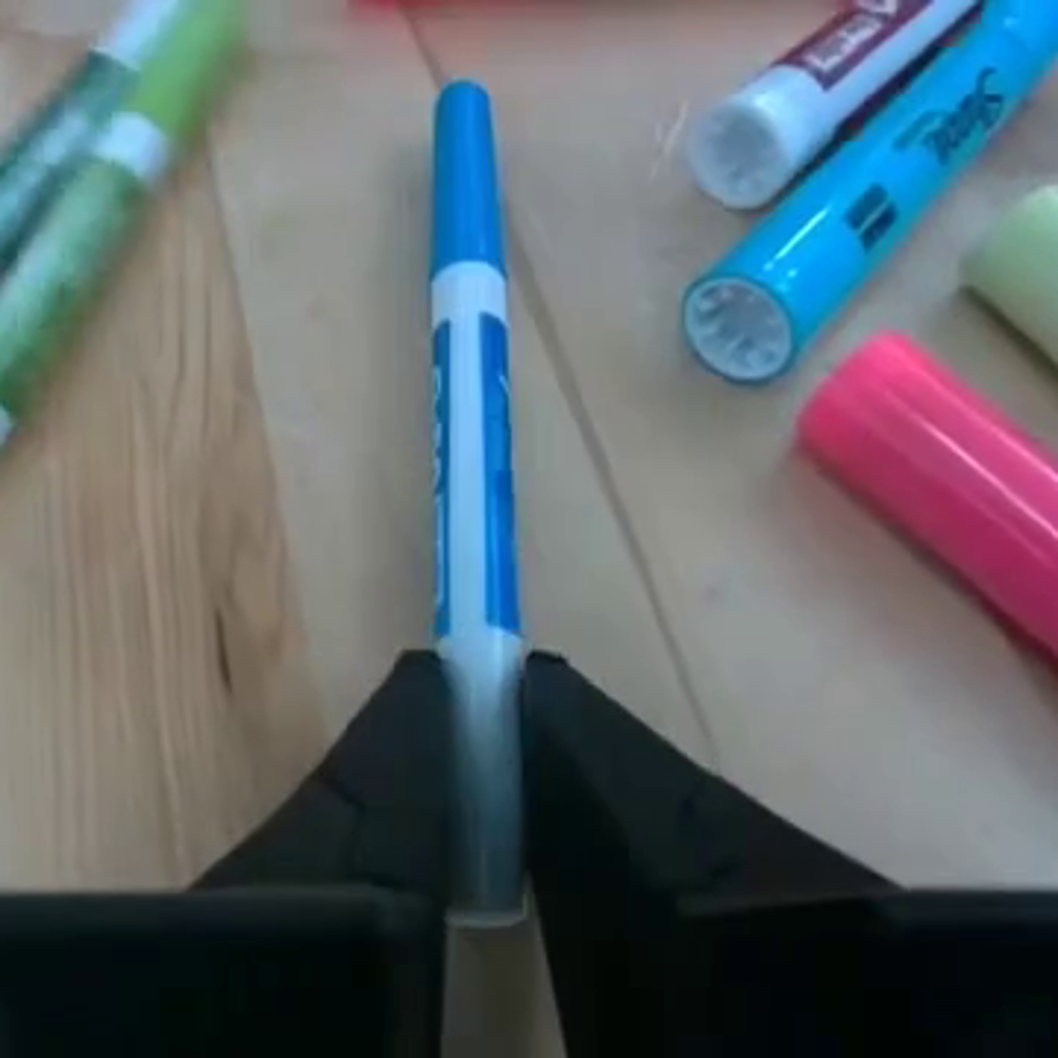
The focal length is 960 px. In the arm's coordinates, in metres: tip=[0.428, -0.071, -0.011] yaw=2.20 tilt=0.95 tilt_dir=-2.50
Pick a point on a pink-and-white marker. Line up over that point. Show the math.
Pink-and-white marker: pixel (768, 127)
Where the gripper would land: (488, 704)
Error right in the picture ≈ 0.043 m
Error up in the picture ≈ 0.081 m
Picture right, in the arm's axes = (cos(yaw), sin(yaw)) = (cos(2.20), sin(2.20)) = (-0.589, 0.808)
Picture up, in the arm's axes = (-sin(yaw), cos(yaw)) = (-0.808, -0.589)
Move = error right * picture right + error up * picture up = 0.043 * (-0.589, 0.808) + 0.081 * (-0.808, -0.589) = (-0.091, -0.013) m
New position = tip + move = (0.428, -0.071) + (-0.091, -0.013) = (0.337, -0.084) m
Distance to move = sqrt((-0.091)^2 + (-0.013)^2) = 0.092 m
Lined up before the move (within 0.02 m)? 0.092 >= 0.02, so no
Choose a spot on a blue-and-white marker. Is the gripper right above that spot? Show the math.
Blue-and-white marker: pixel (474, 568)
Where the gripper would land: (488, 704)
Error right in the picture ≈ -0.003 m
Error up in the picture ≈ 0.008 m
Picture right, in the arm's axes = (cos(yaw), sin(yaw)) = (cos(2.20), sin(2.20)) = (-0.589, 0.808)
Picture up, in the arm's axes = (-sin(yaw), cos(yaw)) = (-0.808, -0.589)
Move = error right * picture right + error up * picture up = -0.003 * (-0.589, 0.808) + 0.008 * (-0.808, -0.589) = (-0.005, -0.007) m
New position = tip + move = (0.428, -0.071) + (-0.005, -0.007) = (0.423, -0.078) m
Distance to move = sqrt((-0.005)^2 + (-0.007)^2) = 0.009 m
Lined up (within 0.02 m)? 0.009 < 0.02, so yes
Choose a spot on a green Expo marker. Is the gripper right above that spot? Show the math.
Green Expo marker: pixel (19, 339)
Where the gripper would land: (488, 704)
Error right in the picture ≈ -0.060 m
Error up in the picture ≈ 0.045 m
Picture right, in the arm's axes = (cos(yaw), sin(yaw)) = (cos(2.20), sin(2.20)) = (-0.589, 0.808)
Picture up, in the arm's axes = (-sin(yaw), cos(yaw)) = (-0.808, -0.589)
Move = error right * picture right + error up * picture up = -0.060 * (-0.589, 0.808) + 0.045 * (-0.808, -0.589) = (-0.001, -0.075) m
New position = tip + move = (0.428, -0.071) + (-0.001, -0.075) = (0.427, -0.146) m
Distance to move = sqrt((-0.001)^2 + (-0.075)^2) = 0.075 m
Lined up (within 0.02 m)? 0.075 >= 0.02, so no
